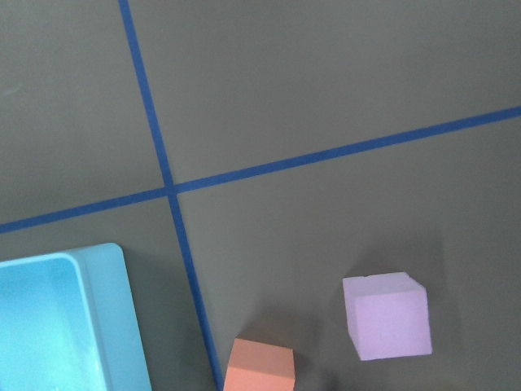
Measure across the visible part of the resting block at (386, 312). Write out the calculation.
True size ≈ 8.0 cm
Opposite edges: (383, 274), (391, 357)
Size in the image = √((391 − 383)² + (357 − 274)²) = 83 px
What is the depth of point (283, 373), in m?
0.349
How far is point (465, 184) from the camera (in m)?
0.379
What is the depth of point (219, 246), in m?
0.398
